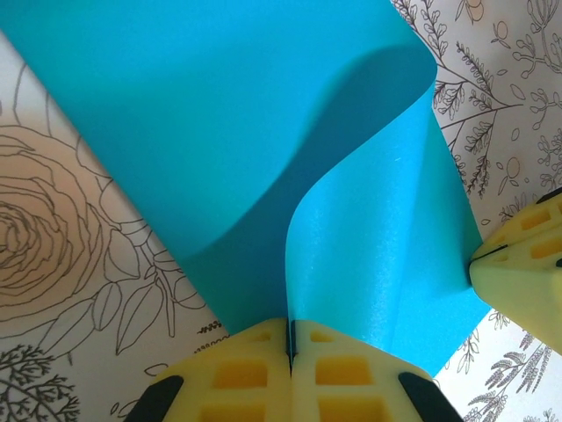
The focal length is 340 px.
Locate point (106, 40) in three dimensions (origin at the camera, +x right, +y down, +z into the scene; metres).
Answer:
(-0.038, -0.037, 0.073)

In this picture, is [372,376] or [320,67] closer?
[372,376]

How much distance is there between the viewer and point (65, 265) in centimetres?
7.4

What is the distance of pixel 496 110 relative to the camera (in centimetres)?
13.6

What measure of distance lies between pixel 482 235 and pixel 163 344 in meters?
0.12

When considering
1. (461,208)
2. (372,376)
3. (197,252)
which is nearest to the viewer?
(372,376)

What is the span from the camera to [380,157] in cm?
10.3

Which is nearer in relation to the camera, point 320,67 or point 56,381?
point 56,381

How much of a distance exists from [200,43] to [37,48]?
33mm

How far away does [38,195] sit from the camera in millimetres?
71

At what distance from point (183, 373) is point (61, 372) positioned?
0.03 meters

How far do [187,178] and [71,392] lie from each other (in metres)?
0.06

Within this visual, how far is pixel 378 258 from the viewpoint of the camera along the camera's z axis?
4.17 inches

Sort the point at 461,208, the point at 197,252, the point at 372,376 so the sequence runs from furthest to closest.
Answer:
the point at 461,208 > the point at 197,252 > the point at 372,376

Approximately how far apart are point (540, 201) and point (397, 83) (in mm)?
78

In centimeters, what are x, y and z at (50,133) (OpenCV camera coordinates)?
(-4.9, -1.6, 7.1)

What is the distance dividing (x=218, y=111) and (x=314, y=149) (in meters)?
0.03

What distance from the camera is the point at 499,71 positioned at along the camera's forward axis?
13.5cm

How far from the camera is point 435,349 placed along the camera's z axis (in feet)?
0.42

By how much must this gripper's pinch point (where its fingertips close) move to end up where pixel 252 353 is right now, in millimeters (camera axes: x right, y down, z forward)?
(-8, -5, -23)

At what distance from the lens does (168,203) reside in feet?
0.27

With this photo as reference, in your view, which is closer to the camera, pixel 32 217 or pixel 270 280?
pixel 32 217

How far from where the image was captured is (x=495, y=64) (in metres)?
0.13

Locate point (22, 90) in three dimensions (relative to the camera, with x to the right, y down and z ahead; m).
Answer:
(-0.053, -0.024, 0.068)

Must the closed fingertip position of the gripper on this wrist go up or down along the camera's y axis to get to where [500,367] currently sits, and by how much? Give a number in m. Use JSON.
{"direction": "down", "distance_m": 0.035}

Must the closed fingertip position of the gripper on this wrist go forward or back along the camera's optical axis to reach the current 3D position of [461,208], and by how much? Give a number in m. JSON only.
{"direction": "forward", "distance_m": 0.036}

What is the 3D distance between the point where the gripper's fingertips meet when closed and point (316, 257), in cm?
2.3
